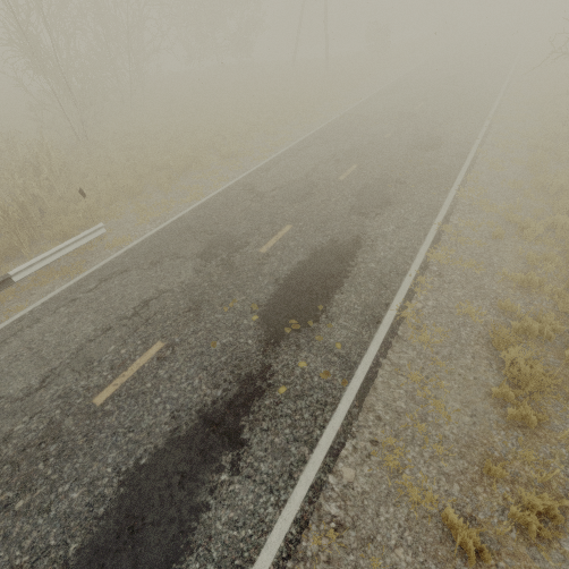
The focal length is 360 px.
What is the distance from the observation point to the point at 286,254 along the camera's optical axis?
30.7 ft

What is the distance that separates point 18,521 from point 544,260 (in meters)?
11.5

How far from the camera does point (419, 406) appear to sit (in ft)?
20.4

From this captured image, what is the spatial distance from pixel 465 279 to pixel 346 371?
4198 millimetres

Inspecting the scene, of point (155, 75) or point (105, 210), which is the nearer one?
point (105, 210)

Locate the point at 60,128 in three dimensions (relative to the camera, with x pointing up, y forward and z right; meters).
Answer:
(8.74, 19.90, -12.54)

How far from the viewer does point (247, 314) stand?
771cm

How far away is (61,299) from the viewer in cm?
847

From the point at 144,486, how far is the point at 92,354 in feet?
9.76

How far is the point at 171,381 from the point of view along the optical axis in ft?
21.2

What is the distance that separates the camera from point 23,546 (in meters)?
4.64

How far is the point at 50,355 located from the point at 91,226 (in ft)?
18.4

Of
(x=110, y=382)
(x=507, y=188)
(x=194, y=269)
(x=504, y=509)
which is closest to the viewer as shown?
(x=504, y=509)

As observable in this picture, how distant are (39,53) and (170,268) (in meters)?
13.9

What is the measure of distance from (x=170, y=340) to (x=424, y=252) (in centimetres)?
657

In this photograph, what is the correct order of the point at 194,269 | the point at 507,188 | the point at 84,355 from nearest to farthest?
the point at 84,355
the point at 194,269
the point at 507,188

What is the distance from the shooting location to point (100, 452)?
553cm

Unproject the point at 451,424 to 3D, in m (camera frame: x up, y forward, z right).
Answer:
(-2.25, 5.96, 2.70)

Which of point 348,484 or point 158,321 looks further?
point 158,321

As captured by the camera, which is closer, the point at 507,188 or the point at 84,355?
the point at 84,355

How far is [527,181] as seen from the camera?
12.7 meters

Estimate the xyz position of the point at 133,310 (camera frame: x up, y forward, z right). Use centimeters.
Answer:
(-55, 797, -334)

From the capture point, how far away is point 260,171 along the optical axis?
13918mm
